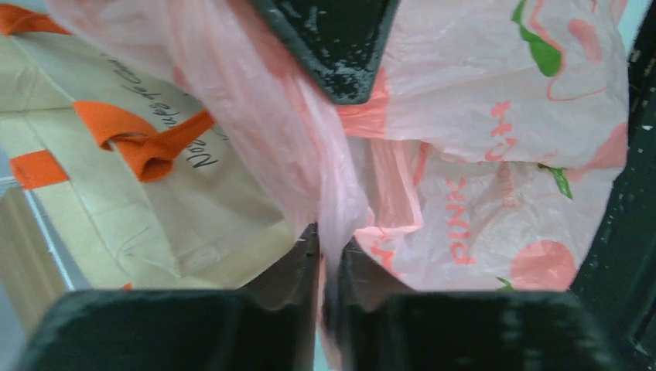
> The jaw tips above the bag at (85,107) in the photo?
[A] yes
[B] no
B
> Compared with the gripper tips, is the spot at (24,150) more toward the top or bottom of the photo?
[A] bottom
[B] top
B
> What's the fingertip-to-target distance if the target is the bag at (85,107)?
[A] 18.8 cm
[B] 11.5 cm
A
